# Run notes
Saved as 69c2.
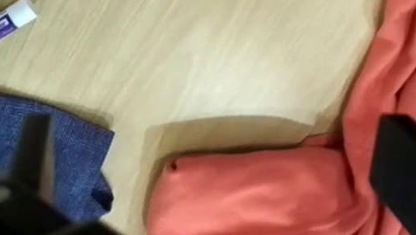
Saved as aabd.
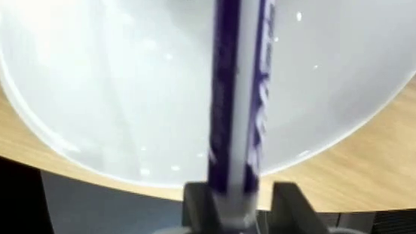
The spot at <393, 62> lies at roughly 8.1 inches from the camera.
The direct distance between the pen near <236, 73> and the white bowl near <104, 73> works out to 3.4 inches.
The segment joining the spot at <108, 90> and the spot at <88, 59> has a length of 0.6 inches.
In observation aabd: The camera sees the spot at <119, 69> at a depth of 8.8 inches.
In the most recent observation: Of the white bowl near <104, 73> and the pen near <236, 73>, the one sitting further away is the white bowl.
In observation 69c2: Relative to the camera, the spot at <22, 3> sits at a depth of 16.7 inches.
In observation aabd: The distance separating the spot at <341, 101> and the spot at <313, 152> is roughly 0.9 inches.
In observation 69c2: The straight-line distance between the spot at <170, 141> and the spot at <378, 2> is 8.8 inches.
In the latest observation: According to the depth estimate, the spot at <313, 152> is 8.8 inches from the camera.
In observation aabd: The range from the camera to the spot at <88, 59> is 8.1 inches.
